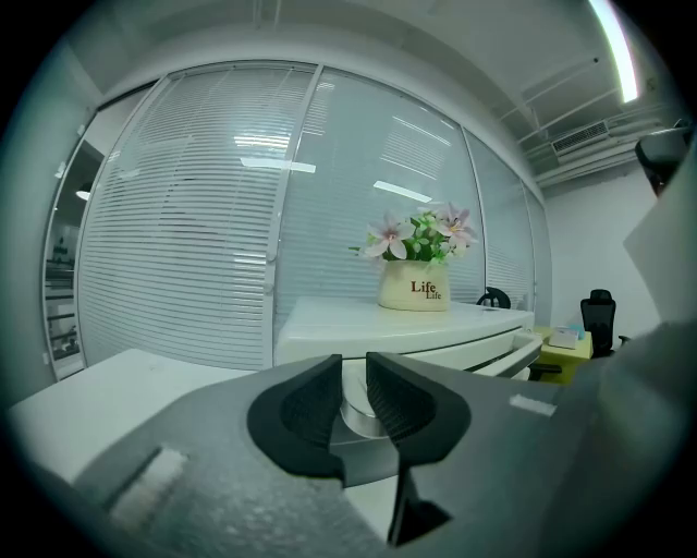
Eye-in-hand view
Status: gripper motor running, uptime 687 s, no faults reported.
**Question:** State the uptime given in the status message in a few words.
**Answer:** 687 s

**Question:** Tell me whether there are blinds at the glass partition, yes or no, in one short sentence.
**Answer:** Yes, there are blinds at the glass partition.

**Question:** In this picture, how far from the camera is the point at [370, 327]? No need to be exact.
**Answer:** About 0.14 m

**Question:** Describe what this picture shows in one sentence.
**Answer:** A black-fingered gripper faces a white cabinet with a pot of pink and white flowers on top, in an office with glass partitions and blinds.

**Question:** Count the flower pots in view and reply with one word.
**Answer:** One

